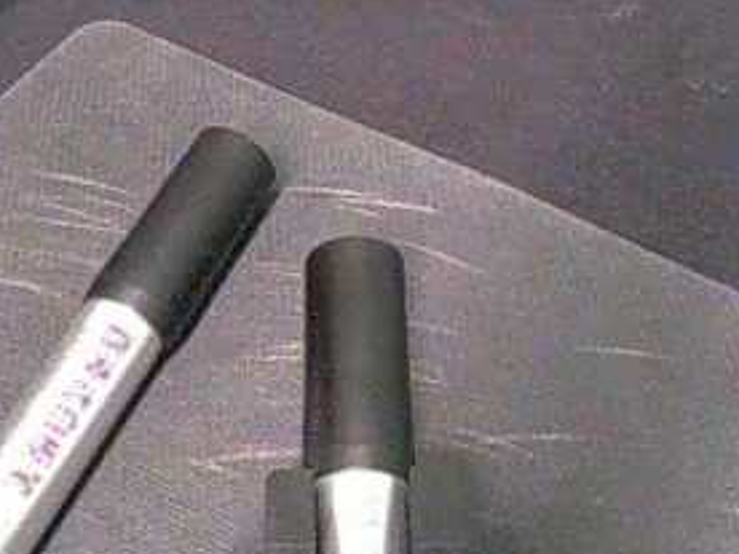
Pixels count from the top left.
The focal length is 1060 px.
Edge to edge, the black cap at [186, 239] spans 1.9cm.
